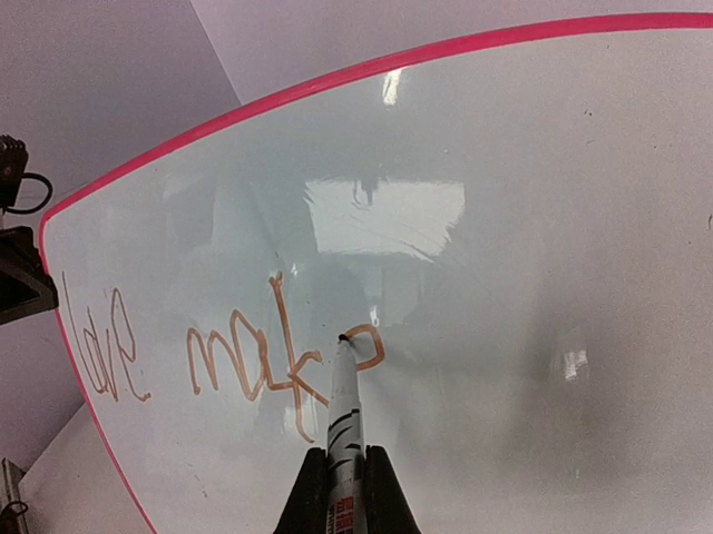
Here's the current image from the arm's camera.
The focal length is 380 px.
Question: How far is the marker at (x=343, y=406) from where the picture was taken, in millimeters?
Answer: 108 mm.

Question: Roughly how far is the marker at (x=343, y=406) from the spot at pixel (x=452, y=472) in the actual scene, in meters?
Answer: Approximately 0.071 m.

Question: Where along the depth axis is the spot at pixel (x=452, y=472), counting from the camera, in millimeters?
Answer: The camera is 140 mm from the spot at pixel (x=452, y=472).

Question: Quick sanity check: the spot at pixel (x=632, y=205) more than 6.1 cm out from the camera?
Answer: yes

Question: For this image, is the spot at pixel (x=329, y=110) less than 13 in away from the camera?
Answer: yes

